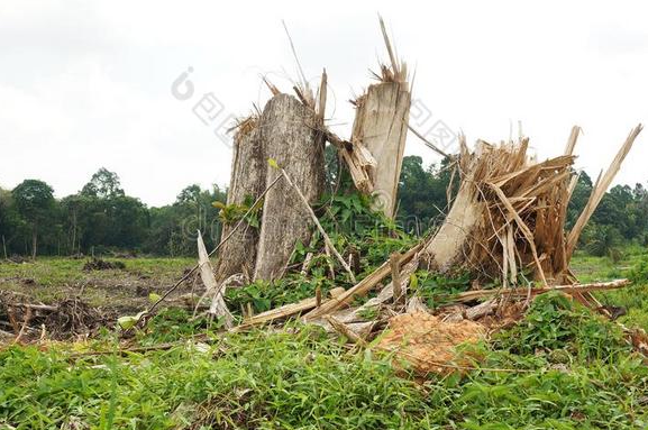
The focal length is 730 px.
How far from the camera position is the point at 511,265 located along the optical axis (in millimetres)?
5065

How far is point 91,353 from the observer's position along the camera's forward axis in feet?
13.9

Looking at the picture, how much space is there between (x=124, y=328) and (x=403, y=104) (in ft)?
10.7

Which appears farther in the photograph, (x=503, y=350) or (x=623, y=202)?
(x=623, y=202)

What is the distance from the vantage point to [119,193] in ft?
134

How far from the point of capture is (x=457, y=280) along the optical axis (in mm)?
5341

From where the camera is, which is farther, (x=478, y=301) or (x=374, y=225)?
(x=374, y=225)

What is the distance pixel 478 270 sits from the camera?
535cm

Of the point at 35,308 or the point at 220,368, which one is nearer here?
the point at 220,368

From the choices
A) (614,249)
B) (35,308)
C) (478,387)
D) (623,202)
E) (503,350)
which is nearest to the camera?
(478,387)

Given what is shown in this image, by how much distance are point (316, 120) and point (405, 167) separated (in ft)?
64.6

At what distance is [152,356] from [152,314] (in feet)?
5.29

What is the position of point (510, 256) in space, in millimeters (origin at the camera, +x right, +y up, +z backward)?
(1303, -290, -5101)

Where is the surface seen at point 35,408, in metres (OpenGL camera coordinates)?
(-1.32, -0.88, -3.32)

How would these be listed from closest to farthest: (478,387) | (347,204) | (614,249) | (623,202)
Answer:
1. (478,387)
2. (347,204)
3. (614,249)
4. (623,202)

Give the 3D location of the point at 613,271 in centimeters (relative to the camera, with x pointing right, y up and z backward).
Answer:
(674, -131, -1697)

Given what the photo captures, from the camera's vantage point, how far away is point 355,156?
262 inches

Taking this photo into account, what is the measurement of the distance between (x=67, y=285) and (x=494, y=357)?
14.9m

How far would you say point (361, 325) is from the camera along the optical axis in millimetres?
4575

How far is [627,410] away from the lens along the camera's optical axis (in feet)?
10.7

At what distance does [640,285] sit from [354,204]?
7.62 m

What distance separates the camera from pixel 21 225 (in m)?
36.0

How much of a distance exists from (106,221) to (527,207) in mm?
34838
